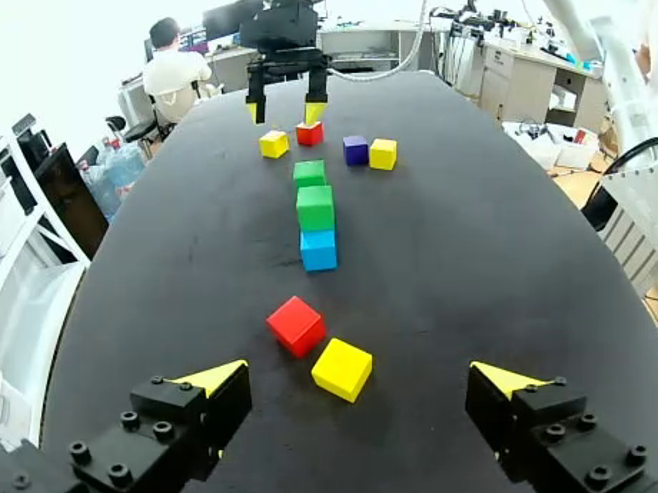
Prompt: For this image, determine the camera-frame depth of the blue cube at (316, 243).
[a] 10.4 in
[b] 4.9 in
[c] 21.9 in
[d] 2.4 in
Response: [a] 10.4 in

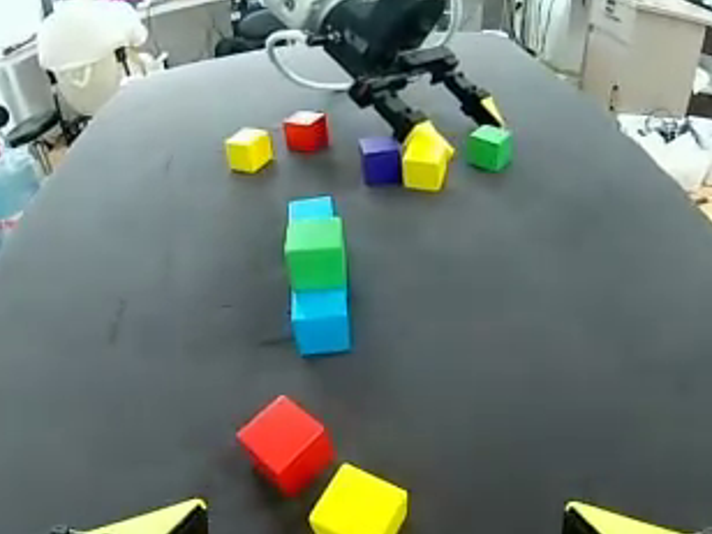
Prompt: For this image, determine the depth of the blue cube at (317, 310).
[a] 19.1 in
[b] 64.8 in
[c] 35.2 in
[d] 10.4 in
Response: [d] 10.4 in

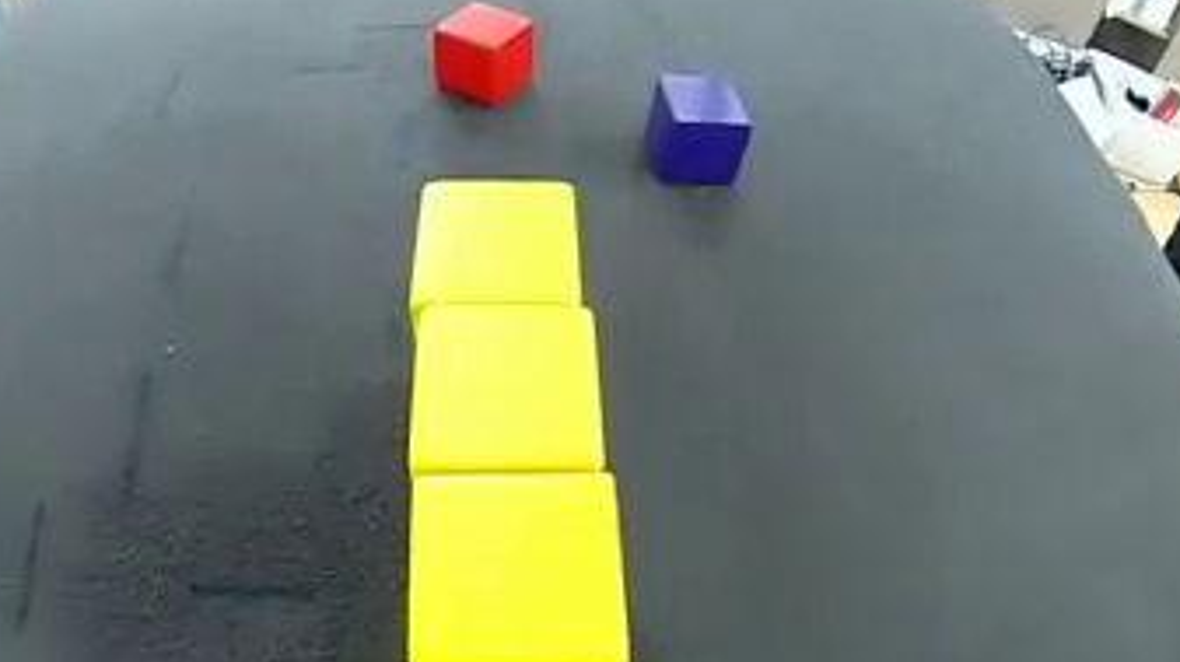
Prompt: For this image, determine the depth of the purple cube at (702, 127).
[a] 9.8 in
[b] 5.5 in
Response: [a] 9.8 in

